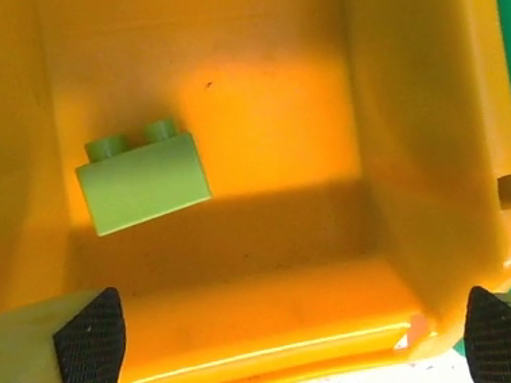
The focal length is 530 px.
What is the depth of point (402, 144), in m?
0.15
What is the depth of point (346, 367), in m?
0.15
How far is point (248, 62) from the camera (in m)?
0.18
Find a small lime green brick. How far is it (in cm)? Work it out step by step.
Pixel: (133, 186)
Edge pixels: (84, 193), (198, 154)
Apparent span = sqrt((198 - 84)^2 + (193 - 154)^2) = 120 px
Real span ≈ 3.1 cm
Distance = focal length * real span / apparent span = 530 * 3.1 / 120 = 13.7 cm
